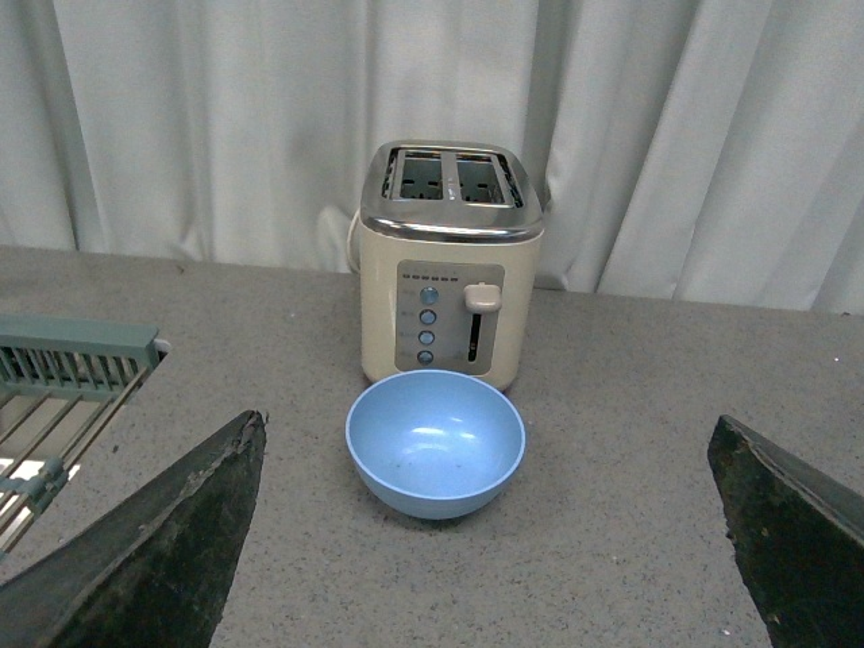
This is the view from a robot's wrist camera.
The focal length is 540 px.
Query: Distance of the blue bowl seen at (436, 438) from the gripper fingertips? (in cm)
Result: 37.1
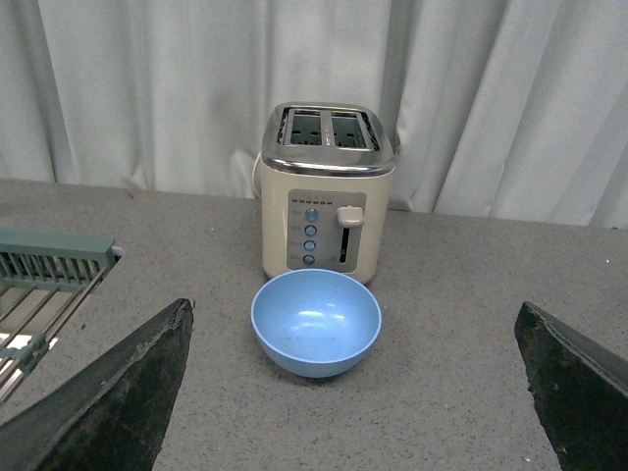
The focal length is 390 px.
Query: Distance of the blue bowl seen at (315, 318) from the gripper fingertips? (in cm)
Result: 37.1
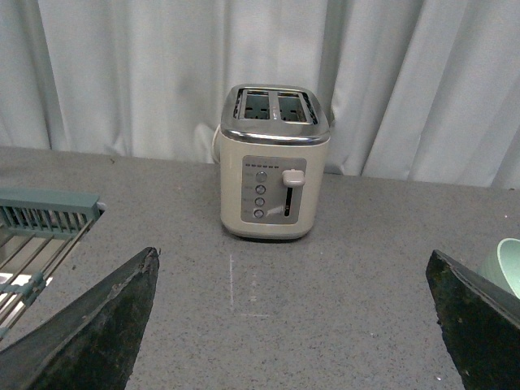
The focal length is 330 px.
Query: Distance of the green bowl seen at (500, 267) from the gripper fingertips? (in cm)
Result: 36.8
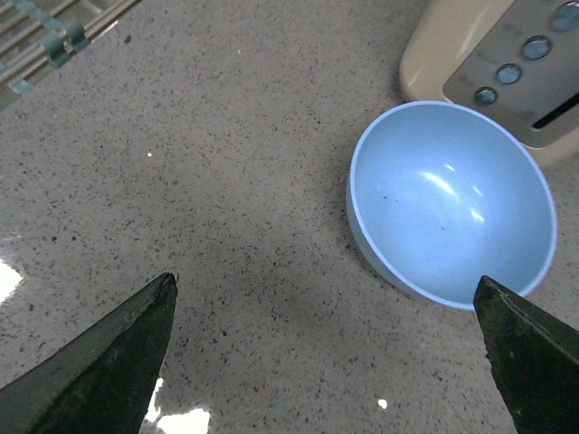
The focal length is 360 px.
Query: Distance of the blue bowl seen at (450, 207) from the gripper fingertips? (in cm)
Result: 20.4
